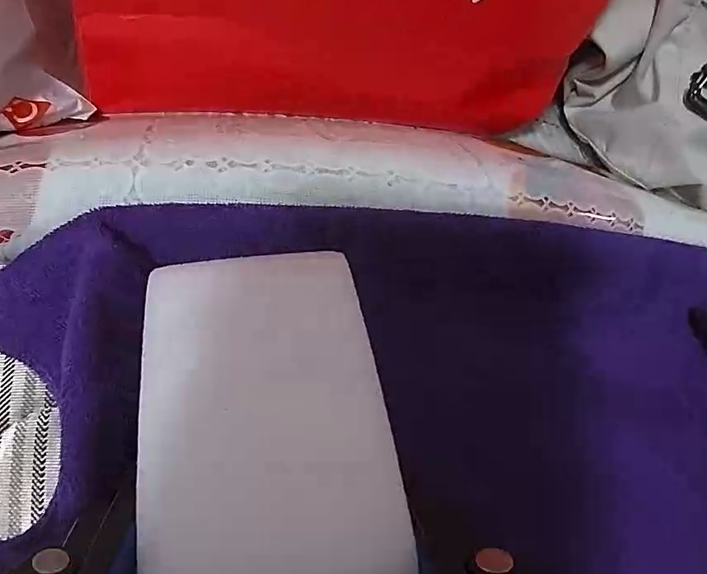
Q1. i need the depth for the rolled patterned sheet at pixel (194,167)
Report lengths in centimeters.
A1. 14.8

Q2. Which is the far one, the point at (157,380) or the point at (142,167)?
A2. point at (142,167)

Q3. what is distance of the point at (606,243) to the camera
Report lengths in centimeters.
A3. 19.3

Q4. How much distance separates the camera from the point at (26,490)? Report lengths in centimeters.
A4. 11.8

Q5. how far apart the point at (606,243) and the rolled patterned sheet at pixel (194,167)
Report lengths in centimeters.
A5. 16.1

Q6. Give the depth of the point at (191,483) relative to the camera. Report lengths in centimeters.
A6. 8.4

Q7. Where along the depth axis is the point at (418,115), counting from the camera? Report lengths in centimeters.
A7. 22.7

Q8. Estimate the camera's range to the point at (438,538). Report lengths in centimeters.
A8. 7.9

